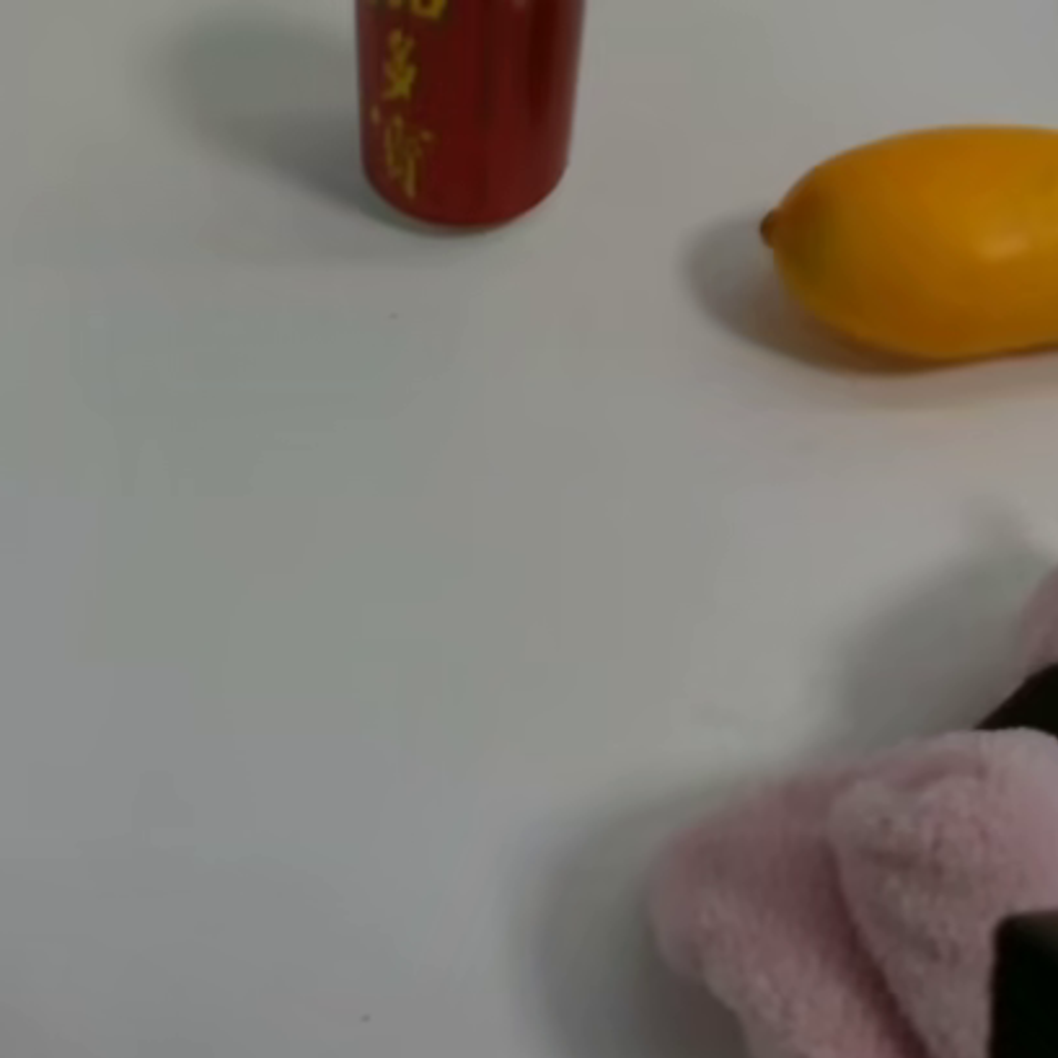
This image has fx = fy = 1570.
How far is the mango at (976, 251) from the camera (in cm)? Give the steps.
Actual size ≈ 5.7 cm
Edge pixels: (968, 129), (984, 358)
Size in pixels = √((984 − 968)² + (358 − 129)²) = 230 px
Depth = focal length × actual size / size in pixels = 1570 × 5.7 / 230 = 38.9 cm
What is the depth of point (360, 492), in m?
0.415
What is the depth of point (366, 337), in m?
0.453
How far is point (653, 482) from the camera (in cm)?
41.2
